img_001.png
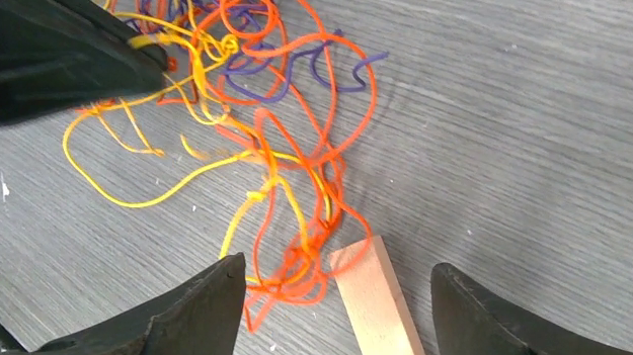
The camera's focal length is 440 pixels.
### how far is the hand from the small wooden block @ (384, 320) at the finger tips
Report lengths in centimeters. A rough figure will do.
6

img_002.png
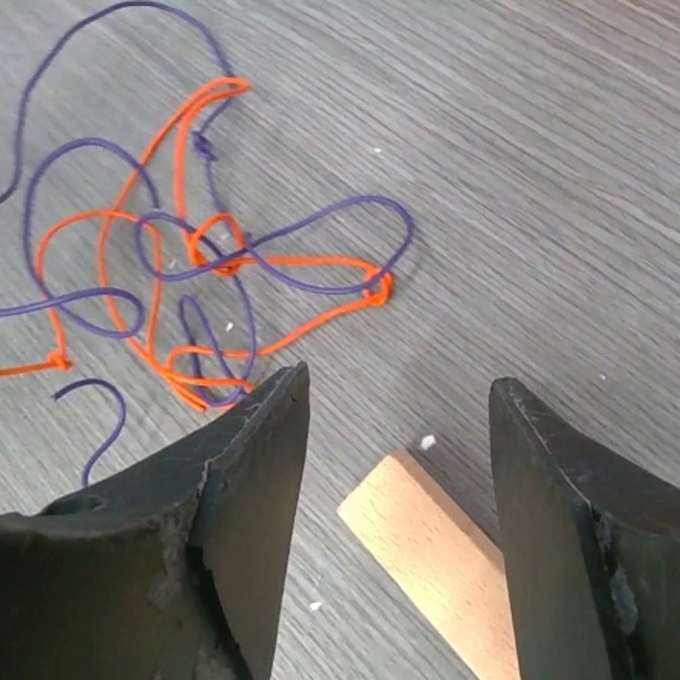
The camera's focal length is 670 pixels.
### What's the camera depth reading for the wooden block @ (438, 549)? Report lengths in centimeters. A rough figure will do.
18

